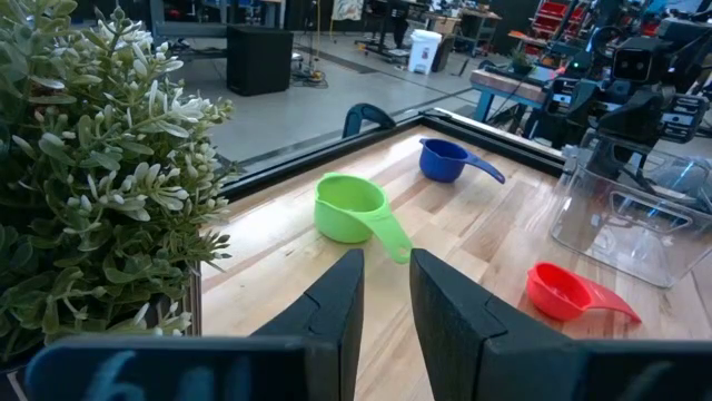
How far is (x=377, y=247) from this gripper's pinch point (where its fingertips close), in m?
0.296

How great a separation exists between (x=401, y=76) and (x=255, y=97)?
230.6 cm

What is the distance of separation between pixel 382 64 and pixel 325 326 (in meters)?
5.381

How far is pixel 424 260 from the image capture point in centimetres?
9.6

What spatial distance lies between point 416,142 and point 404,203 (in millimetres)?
251

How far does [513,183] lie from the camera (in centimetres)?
62.9

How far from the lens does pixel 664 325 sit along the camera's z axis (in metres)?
0.378

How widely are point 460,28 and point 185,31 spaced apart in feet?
11.990

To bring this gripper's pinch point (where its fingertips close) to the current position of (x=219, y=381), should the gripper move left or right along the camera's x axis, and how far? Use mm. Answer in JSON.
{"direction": "left", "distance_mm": 24}

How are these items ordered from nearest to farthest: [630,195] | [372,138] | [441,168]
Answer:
[630,195] < [441,168] < [372,138]

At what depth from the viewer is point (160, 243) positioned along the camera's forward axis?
0.126 m

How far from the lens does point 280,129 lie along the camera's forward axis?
2.864 meters

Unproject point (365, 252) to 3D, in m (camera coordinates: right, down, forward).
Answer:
(0.008, 0.053, 0.394)

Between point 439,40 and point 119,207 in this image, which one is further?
point 439,40

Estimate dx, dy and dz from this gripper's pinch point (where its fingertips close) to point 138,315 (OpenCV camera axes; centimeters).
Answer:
(-8.5, 1.9, 1.2)

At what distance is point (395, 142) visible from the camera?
0.694m

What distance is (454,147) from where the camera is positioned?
1.937 feet

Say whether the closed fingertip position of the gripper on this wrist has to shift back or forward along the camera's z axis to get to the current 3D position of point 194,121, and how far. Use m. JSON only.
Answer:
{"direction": "forward", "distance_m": 0.037}

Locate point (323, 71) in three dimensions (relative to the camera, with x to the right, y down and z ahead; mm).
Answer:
(-433, -1620, 4428)

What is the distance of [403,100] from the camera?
398.1 centimetres

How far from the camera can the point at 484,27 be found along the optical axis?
496.0 cm

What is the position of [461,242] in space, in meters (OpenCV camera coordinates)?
(0.127, 0.048, 0.445)

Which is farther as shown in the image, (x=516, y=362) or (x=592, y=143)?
(x=592, y=143)

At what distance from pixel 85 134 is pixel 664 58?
60.3 cm

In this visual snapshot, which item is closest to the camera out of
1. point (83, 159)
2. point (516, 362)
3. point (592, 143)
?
point (516, 362)

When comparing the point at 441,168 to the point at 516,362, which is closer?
the point at 516,362

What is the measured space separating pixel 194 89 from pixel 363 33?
283.7 cm
